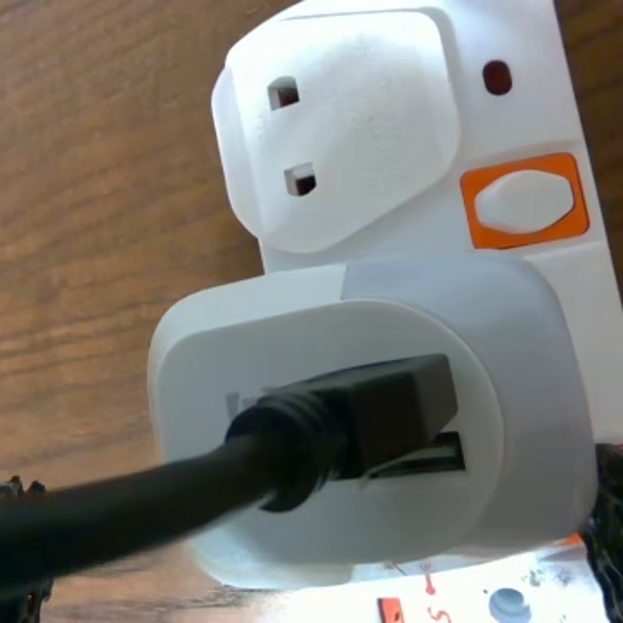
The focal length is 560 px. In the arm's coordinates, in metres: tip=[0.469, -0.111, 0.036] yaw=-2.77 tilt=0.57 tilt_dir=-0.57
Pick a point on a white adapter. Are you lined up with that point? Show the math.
White adapter: at (255, 346)
Spot straight below the gripper: (284, 515)
Gap right in the image ≈ -0.001 m
Gap up in the image ≈ 0.028 m
Image right, in the arm's axes = (cos(yaw), sin(yaw)) = (cos(-2.77), sin(-2.77)) = (-0.932, -0.363)
Image up, in the arm's axes = (-sin(yaw), cos(yaw)) = (0.363, -0.932)
Move = gap right × image right + gap up × image up = -0.001 × (-0.932, -0.363) + 0.028 × (0.363, -0.932) = (0.011, -0.026) m
Target = tip + move = (0.469, -0.111) + (0.011, -0.026) = (0.480, -0.137) m
Length of the move = √(0.011² + (-0.026)²) = 0.028 m
Lined up (within 0.02 m)? 0.028 ≥ 0.02, so no
